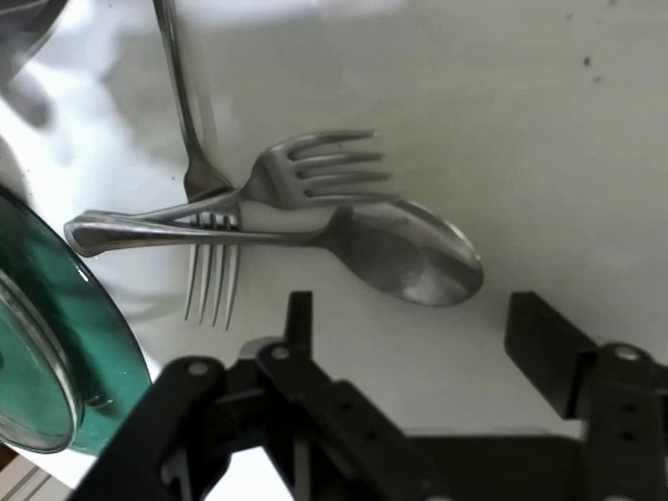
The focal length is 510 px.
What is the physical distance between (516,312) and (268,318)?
10.5cm

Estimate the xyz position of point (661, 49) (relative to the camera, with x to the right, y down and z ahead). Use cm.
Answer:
(7.5, -4.6, 11.9)

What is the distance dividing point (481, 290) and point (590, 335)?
0.04 meters

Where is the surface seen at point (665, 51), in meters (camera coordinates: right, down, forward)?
(0.076, -0.046, 0.119)

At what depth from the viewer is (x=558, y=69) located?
129 millimetres

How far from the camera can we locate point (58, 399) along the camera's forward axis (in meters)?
0.29

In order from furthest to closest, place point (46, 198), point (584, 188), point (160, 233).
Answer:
point (46, 198)
point (160, 233)
point (584, 188)

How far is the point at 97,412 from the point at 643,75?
320 mm

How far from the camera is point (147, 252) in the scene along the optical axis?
0.23 m

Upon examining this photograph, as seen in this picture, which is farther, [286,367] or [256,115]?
[256,115]

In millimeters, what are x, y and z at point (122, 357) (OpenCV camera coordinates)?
(-114, 58, 273)

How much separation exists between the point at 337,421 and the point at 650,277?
0.355 ft

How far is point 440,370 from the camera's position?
0.647 ft

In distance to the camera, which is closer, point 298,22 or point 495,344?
point 298,22

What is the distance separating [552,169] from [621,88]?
25 mm

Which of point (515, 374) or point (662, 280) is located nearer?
point (662, 280)

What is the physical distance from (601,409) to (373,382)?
0.13 metres

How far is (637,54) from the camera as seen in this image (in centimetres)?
12.2

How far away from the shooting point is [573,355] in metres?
0.13

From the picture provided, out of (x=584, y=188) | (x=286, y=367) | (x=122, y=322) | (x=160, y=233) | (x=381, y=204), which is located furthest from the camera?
(x=122, y=322)

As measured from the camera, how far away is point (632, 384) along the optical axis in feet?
0.35

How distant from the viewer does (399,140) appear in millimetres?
155

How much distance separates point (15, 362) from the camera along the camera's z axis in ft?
0.95
